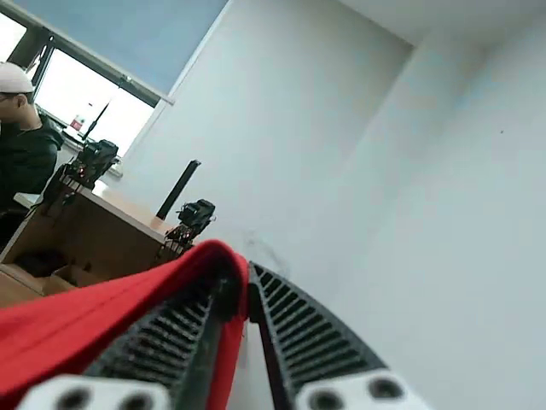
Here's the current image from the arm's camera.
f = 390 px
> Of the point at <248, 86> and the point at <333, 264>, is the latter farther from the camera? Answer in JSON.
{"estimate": false}
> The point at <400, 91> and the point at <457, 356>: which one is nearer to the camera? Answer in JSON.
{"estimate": "point at <457, 356>"}
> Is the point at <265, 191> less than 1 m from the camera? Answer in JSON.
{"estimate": false}
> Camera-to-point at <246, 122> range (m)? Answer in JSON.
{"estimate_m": 2.27}
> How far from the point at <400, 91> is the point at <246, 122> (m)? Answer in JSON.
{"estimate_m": 0.88}
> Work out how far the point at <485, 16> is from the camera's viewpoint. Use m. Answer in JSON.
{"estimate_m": 2.03}
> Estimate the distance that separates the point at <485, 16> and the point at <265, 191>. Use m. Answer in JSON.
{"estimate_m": 1.48}
